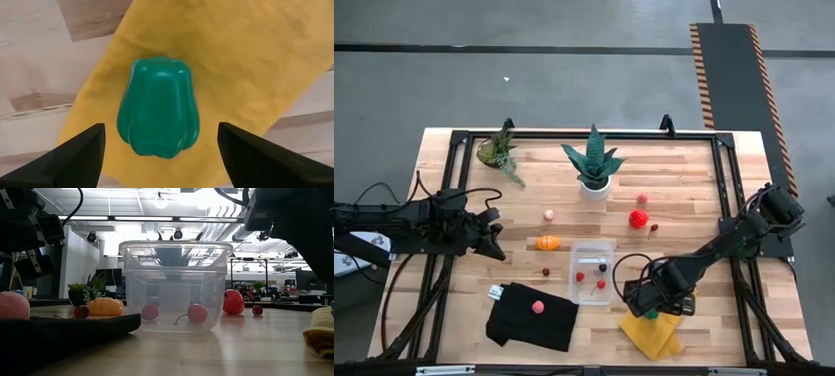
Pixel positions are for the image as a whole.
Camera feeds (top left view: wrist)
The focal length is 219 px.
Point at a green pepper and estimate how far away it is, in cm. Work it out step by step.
Position in the image: (158, 116)
Edge pixels: (120, 107), (196, 107)
Apparent size = 196 - 120 = 76 px
Physical size ≈ 4.1 cm
Distance from the camera = focal length · physical size / apparent size = 219 · 4.1 / 76 = 11.8 cm
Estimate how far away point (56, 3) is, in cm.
12.4
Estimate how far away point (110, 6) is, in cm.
12.5
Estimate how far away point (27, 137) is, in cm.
18.4
